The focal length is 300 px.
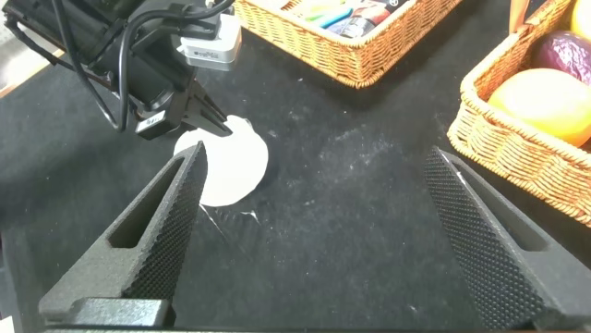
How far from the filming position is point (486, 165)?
0.276 m

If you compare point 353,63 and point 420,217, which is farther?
point 353,63

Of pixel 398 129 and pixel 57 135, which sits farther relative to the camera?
pixel 57 135

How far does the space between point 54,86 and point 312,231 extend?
590mm

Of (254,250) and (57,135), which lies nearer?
(254,250)

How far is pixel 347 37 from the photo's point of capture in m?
0.342

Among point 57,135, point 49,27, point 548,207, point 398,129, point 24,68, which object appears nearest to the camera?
point 49,27

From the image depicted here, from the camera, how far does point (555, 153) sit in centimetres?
21.2

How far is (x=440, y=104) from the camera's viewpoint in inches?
12.84

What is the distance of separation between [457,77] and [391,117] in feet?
0.296

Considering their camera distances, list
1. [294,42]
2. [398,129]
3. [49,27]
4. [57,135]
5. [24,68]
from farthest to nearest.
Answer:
[24,68] → [57,135] → [294,42] → [398,129] → [49,27]

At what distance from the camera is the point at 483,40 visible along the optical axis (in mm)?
355

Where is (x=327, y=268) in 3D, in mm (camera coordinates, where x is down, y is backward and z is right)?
(89, -271, 30)

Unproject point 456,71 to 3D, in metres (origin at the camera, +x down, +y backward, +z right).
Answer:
(-0.112, -0.342, 0.187)

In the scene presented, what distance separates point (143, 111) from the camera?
281 millimetres

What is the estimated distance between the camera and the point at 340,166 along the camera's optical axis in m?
0.319

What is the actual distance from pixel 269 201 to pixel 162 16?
7.54 inches

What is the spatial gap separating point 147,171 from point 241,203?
0.149 meters

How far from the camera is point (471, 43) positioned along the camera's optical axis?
1.170ft

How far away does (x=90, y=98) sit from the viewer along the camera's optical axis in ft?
1.672

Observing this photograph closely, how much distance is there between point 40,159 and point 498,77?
2.034 ft

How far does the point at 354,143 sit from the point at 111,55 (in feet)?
0.788

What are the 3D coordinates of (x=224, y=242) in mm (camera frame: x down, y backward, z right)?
(76, -310, -71)
